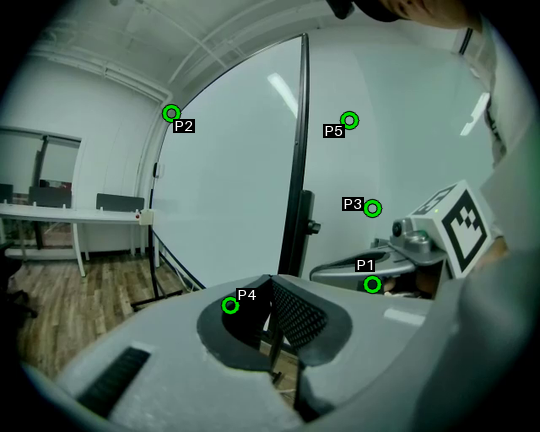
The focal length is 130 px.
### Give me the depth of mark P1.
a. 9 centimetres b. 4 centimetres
a

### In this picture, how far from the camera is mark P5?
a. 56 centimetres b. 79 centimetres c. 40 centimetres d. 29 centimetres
a

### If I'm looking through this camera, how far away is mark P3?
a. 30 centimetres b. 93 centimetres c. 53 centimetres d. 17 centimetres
c

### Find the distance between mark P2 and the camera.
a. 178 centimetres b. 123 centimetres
a

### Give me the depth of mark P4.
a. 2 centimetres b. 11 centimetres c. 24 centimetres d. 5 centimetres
d

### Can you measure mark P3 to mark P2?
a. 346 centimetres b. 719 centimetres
a

